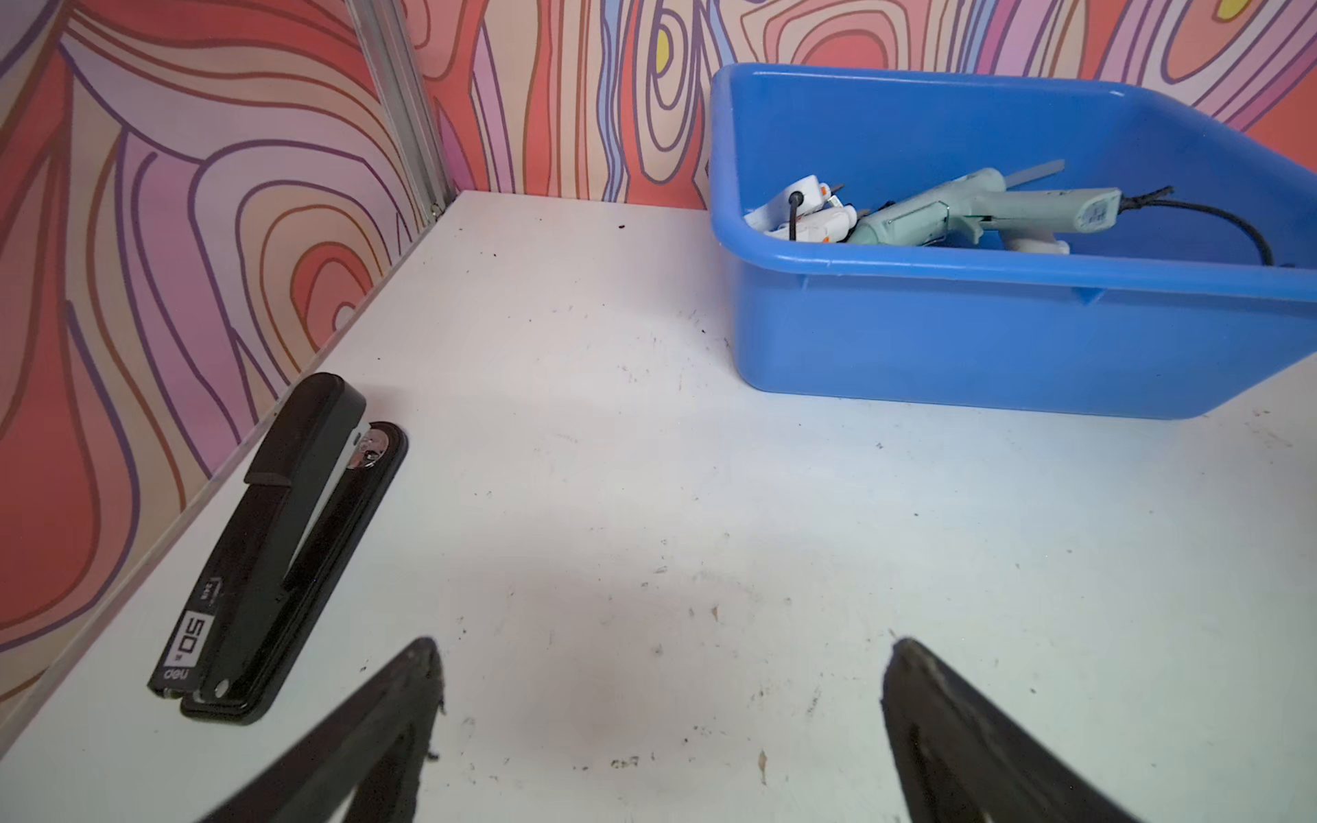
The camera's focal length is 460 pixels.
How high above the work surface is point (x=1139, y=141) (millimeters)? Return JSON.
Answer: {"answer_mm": 100}
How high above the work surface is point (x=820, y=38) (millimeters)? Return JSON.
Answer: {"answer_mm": 143}
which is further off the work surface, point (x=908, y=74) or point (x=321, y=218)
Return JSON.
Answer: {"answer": "point (x=908, y=74)"}
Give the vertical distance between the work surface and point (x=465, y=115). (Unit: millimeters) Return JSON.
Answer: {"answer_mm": 63}
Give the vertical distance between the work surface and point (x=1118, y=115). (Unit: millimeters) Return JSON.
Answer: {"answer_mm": 111}
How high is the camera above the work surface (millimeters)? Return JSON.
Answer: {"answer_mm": 244}
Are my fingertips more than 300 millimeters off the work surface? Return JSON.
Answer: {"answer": false}
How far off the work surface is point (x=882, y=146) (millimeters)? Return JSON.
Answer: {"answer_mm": 73}
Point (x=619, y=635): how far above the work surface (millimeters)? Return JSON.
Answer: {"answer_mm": 0}
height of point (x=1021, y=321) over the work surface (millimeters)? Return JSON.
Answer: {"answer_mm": 86}
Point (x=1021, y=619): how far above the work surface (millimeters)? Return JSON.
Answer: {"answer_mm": 0}
